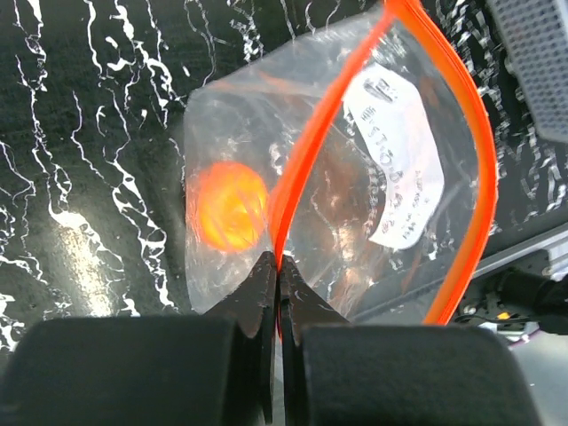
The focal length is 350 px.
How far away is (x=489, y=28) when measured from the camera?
47.7cm

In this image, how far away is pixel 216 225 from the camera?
14.07 inches

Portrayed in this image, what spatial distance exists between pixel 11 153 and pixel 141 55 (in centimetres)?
14.4

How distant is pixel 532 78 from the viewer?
0.472 m

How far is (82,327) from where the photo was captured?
0.035 m

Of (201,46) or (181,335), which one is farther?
(201,46)

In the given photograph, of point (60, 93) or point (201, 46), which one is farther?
point (201, 46)

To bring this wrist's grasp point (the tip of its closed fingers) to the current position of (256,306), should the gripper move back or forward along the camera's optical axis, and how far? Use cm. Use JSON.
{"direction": "back", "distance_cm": 5.6}

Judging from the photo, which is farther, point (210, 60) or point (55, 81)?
point (210, 60)

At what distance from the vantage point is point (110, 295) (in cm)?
33.8

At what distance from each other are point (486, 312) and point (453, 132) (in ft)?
0.901

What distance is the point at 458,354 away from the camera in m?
0.034

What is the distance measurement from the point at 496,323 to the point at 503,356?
598 millimetres

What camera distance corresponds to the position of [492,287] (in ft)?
1.689

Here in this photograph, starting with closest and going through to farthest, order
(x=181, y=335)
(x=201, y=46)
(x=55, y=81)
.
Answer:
(x=181, y=335) → (x=55, y=81) → (x=201, y=46)

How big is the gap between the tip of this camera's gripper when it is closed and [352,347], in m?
0.109

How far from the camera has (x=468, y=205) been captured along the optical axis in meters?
0.490

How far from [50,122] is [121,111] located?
0.060m

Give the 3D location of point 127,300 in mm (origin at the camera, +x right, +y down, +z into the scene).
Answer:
(-158, 84, 344)

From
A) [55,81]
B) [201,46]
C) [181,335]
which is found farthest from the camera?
[201,46]

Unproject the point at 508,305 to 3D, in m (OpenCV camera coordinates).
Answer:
(0.330, 0.132, 0.507)

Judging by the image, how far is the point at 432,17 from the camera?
1.447 feet

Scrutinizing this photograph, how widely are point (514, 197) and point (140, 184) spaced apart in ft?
1.741

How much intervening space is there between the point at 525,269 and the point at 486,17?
0.378 m

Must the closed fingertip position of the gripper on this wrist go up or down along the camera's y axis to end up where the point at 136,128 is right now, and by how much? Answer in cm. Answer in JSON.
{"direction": "up", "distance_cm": 10.4}

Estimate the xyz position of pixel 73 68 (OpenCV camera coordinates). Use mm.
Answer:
(-192, -133, 309)

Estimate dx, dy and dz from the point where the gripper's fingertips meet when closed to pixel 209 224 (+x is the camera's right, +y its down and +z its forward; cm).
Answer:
(-7.7, -1.0, 20.9)
